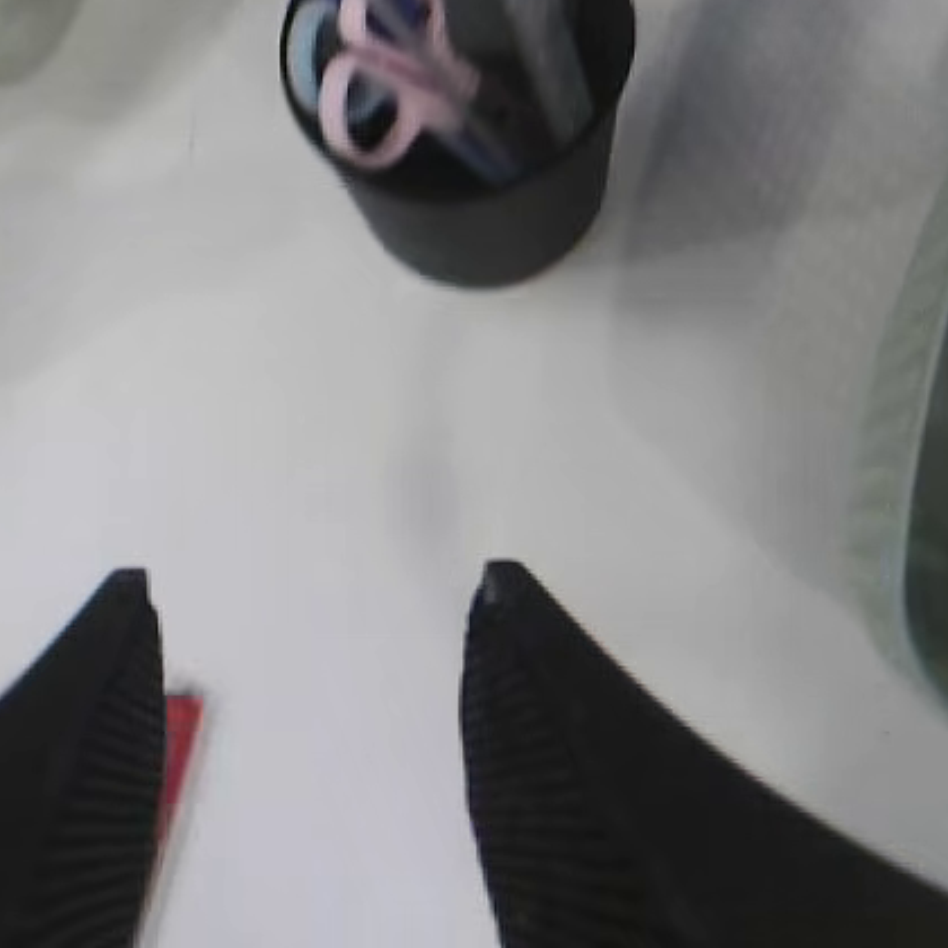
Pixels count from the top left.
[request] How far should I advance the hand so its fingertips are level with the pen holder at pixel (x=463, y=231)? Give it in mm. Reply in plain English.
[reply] 166 mm or so.
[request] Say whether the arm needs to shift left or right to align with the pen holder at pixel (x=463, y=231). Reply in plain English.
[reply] Confirmed: right.
